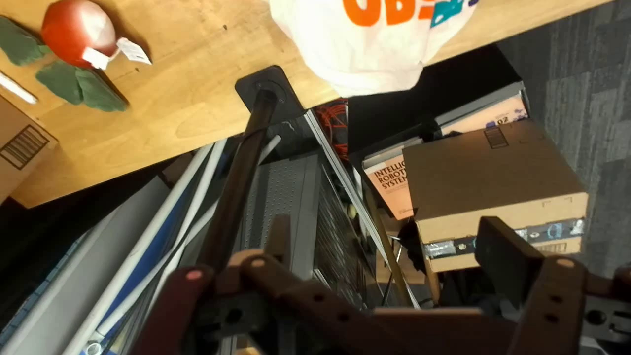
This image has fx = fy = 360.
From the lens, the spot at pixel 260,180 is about 4.9 feet away.
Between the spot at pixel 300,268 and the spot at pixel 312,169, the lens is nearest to the spot at pixel 300,268.
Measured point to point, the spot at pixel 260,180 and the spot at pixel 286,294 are 4.6 feet apart.
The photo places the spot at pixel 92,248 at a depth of 4.0 feet.
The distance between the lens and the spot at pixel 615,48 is 4.4 feet.
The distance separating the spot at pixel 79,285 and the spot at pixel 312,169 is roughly 2.9 feet.
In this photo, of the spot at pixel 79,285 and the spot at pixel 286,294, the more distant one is the spot at pixel 79,285.
